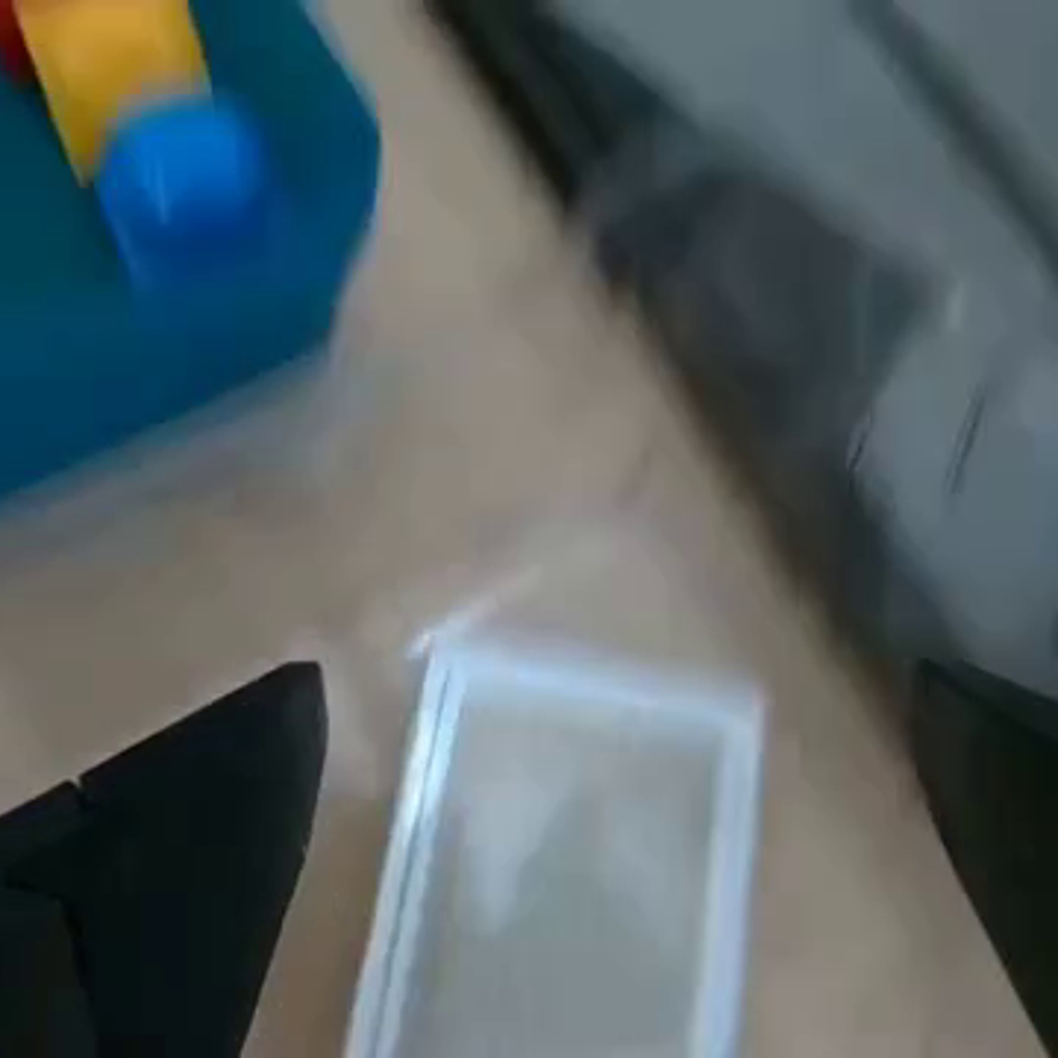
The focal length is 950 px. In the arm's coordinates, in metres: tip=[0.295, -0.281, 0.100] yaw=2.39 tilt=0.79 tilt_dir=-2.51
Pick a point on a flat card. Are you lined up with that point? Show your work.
Flat card: at (562, 853)
Spot straight below the gripper: (503, 792)
Gap right in the picture: about 0.010 m
Gap up in the picture: about -0.011 m
Picture right, in the arm's axes = (cos(yaw), sin(yaw)) = (cos(2.39), sin(2.39)) = (-0.731, 0.683)
Picture up, in the arm's axes = (-sin(yaw), cos(yaw)) = (-0.683, -0.731)
Move = gap right * picture right + gap up * picture up = 0.010 * (-0.731, 0.683) + (-0.011) * (-0.683, -0.731) = (0.000, 0.015) m
Goal = tip + move = (0.295, -0.281) + (0.000, 0.015) = (0.295, -0.266) m
Length of the move = sqrt(0.000^2 + 0.015^2) = 0.015 m
Lined up (within 0.02 m)? 0.015 < 0.02, so yes
